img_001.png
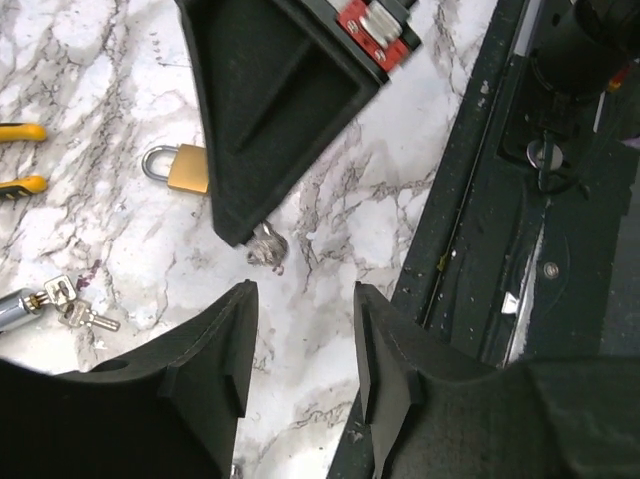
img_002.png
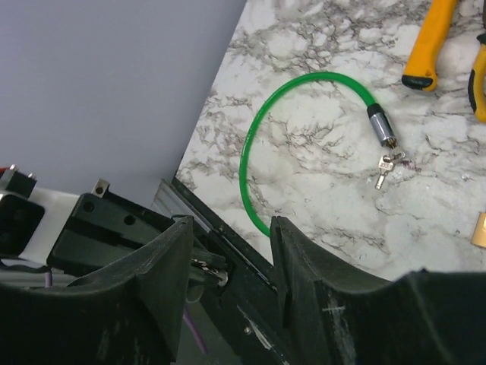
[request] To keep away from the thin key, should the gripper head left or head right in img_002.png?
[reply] left
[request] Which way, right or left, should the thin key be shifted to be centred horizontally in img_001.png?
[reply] right
